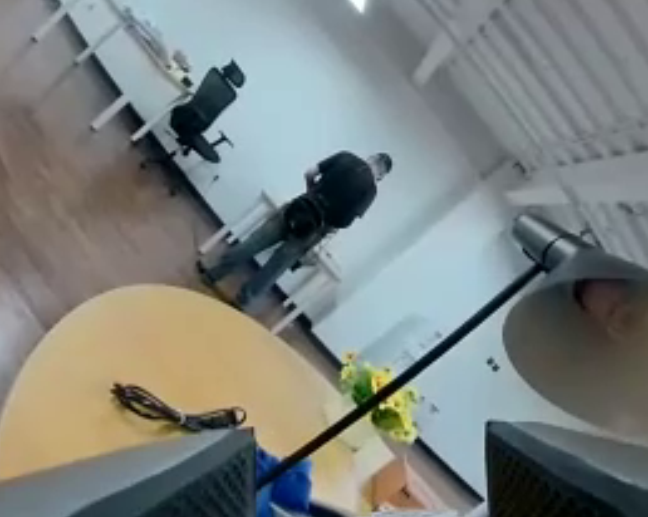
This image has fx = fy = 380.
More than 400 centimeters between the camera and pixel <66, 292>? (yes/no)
no

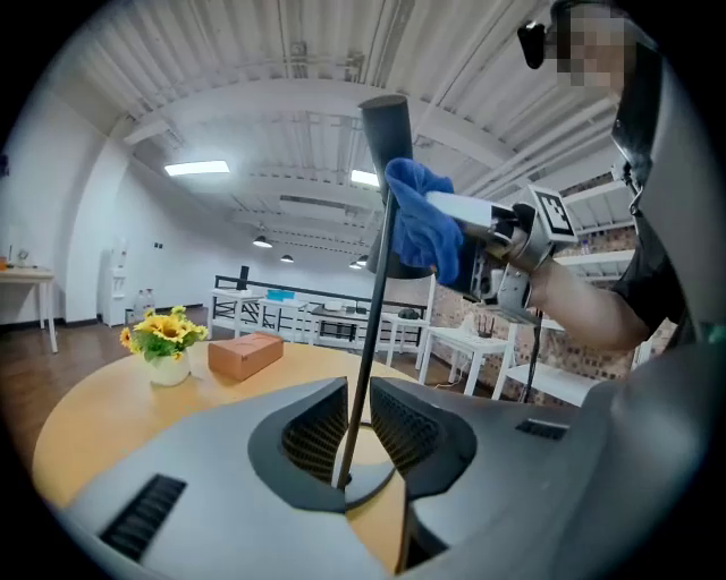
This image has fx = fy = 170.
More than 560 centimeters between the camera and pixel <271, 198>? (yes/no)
no

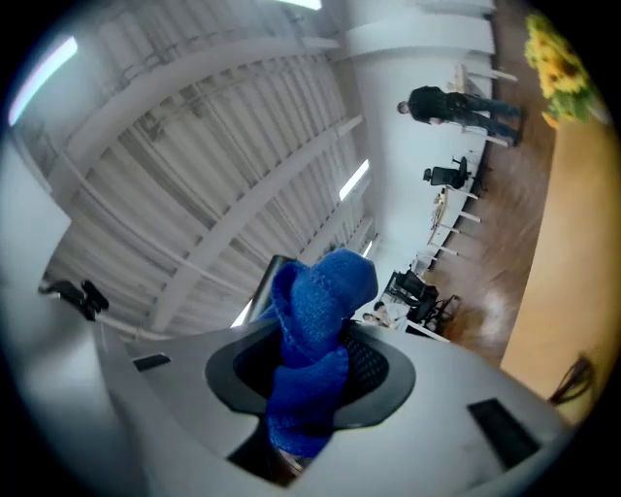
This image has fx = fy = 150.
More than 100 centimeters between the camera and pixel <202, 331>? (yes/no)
yes

